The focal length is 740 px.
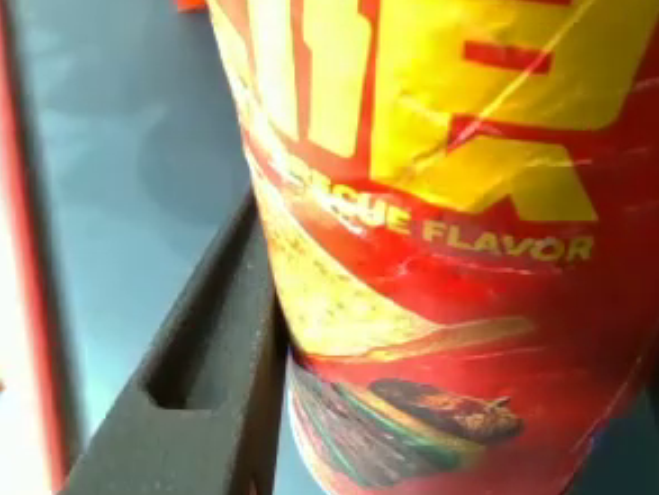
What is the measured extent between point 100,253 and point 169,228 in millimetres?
25

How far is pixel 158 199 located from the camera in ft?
0.91

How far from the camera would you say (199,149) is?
0.29 m

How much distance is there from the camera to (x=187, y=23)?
32.6cm

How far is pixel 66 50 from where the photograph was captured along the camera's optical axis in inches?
12.82

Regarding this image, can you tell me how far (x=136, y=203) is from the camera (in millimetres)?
278

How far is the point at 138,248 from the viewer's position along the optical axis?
26.6 centimetres

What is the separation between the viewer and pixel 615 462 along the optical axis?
0.21m

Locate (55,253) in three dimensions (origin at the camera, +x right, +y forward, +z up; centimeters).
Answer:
(-9.5, 27.0, -0.2)

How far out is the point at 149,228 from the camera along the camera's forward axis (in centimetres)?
27.1

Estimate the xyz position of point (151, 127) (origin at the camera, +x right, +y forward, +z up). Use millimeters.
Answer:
(-69, 297, 47)

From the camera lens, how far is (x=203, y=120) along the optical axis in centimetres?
29.6

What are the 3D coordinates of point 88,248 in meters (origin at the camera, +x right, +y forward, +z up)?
(-0.083, 0.269, 0.000)
